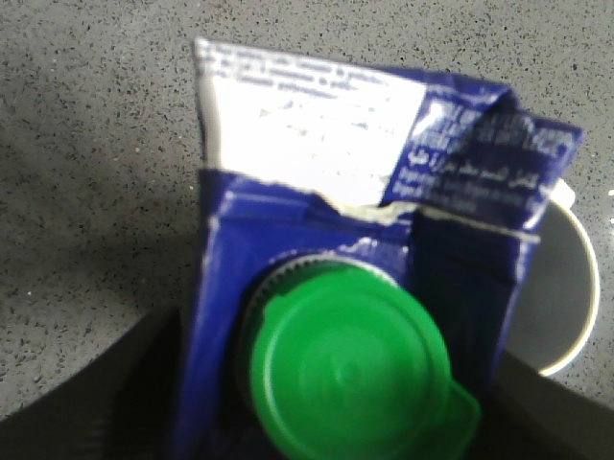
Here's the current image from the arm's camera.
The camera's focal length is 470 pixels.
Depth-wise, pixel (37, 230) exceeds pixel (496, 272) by 179 mm.
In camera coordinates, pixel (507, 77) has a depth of 335 mm.
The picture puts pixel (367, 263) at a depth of 86 mm.
